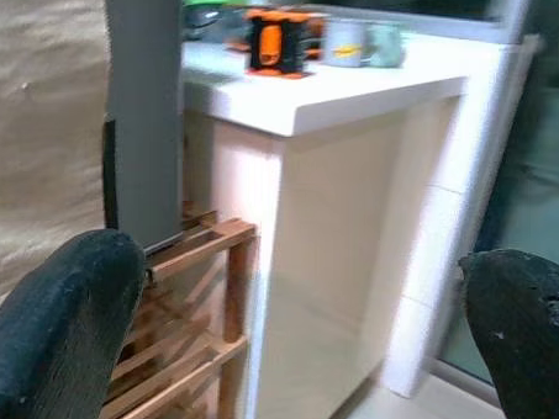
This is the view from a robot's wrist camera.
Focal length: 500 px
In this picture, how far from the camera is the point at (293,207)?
I'd estimate 62.1 cm.

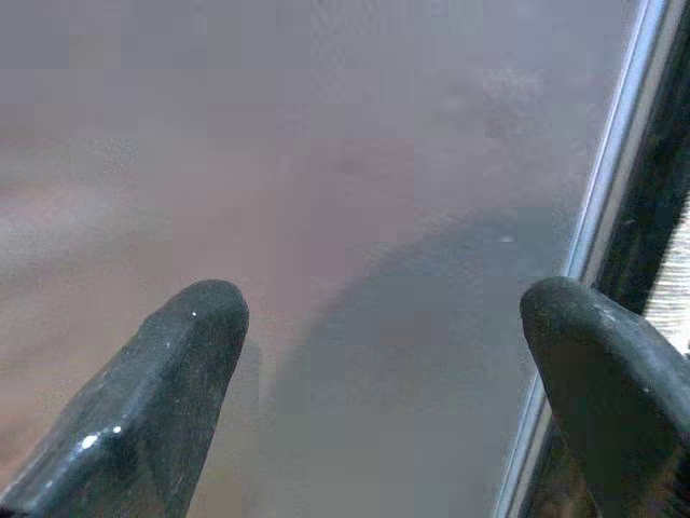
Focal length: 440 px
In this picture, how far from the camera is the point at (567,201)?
I'd estimate 12.1 cm.

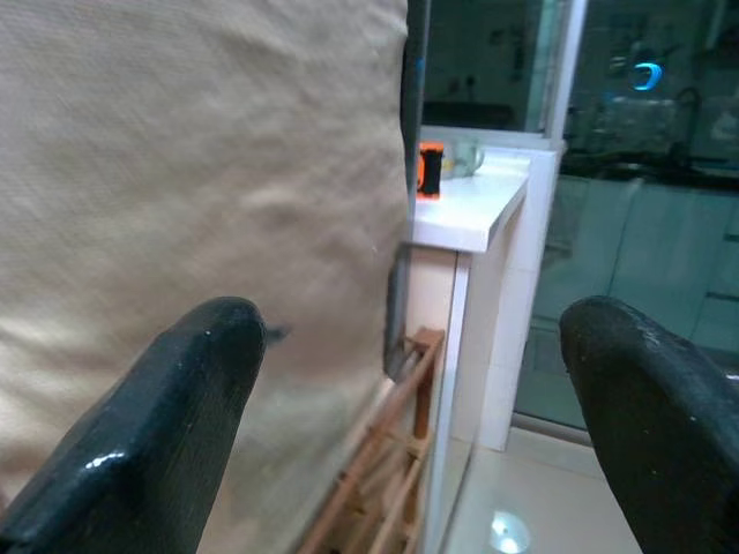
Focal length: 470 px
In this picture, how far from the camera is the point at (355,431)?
I'd estimate 39.6 cm.

